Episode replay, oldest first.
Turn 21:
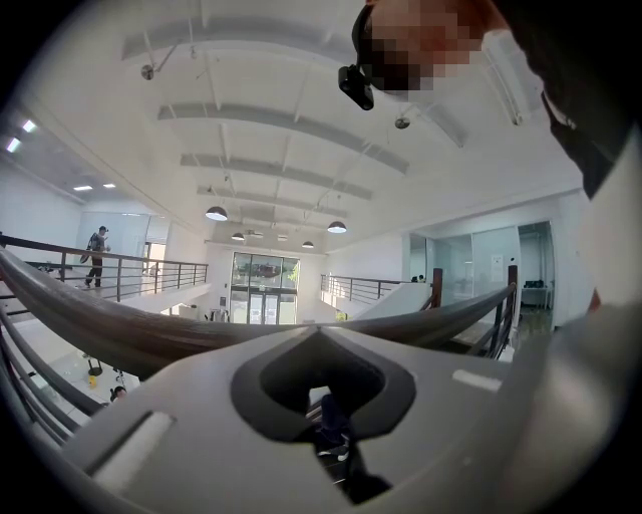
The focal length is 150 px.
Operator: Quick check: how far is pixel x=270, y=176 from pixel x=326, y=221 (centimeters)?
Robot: 258 cm
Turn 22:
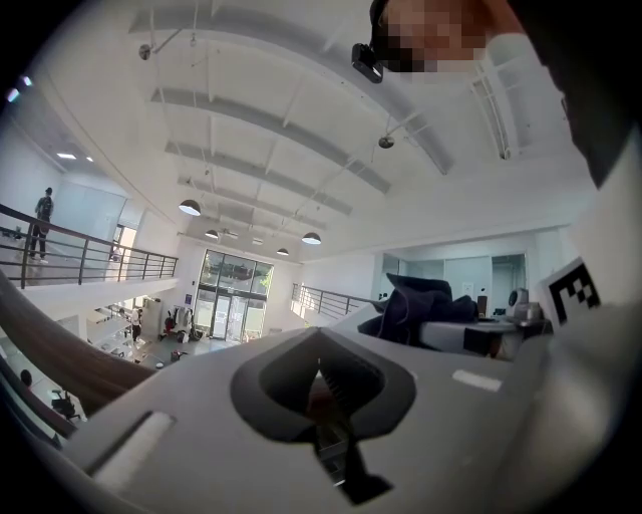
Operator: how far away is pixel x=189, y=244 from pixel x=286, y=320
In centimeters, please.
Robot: 460 cm
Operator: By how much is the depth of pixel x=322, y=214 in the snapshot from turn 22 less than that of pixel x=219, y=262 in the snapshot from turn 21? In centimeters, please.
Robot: 99 cm
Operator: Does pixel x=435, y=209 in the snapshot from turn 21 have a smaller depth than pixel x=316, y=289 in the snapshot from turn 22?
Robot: Yes
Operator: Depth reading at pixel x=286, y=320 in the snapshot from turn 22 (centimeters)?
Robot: 556 cm
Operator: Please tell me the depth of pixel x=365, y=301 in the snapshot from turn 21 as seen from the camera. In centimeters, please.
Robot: 365 cm
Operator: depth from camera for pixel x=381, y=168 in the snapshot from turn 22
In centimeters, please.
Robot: 230 cm
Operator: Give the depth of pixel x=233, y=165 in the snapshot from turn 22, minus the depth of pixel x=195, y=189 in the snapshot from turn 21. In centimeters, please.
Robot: -62 cm
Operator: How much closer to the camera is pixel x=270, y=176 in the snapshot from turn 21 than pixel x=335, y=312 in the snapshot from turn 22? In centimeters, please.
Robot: 65 cm
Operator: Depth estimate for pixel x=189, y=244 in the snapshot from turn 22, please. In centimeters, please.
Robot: 444 cm
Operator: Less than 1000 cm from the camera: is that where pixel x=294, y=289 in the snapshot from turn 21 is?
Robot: Yes
